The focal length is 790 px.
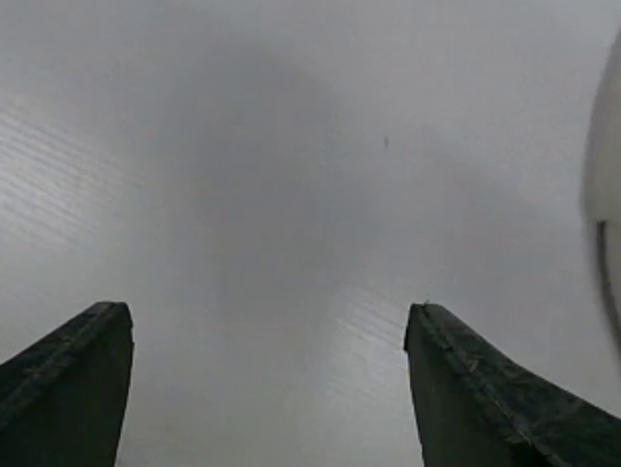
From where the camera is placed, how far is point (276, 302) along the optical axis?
1.295 ft

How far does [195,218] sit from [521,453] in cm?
31.7

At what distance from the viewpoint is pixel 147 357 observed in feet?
1.222

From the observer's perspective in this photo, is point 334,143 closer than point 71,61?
No

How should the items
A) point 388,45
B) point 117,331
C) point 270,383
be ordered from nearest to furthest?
point 117,331
point 270,383
point 388,45

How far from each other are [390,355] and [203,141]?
14.7 centimetres

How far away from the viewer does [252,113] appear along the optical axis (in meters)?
0.396

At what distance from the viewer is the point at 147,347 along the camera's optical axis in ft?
1.223

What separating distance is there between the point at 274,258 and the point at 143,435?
0.106 meters

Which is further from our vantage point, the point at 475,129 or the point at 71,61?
the point at 475,129

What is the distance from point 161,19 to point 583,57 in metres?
0.248

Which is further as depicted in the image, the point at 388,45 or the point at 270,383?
the point at 388,45

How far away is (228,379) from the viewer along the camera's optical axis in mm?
384

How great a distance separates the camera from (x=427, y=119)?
1.405ft

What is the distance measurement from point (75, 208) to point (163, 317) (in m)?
0.066

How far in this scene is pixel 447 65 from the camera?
1.425 feet

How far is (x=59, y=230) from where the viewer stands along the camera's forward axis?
362mm

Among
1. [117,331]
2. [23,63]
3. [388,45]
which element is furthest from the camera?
[388,45]

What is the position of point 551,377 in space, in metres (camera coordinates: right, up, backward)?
(0.136, -0.081, -0.446)

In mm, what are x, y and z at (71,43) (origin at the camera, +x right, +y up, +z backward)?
(-113, 90, -368)

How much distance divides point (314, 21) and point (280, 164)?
0.078 meters

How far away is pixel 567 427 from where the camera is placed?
85 mm

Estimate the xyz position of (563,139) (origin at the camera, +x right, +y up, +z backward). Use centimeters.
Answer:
(14.7, 5.4, -45.7)
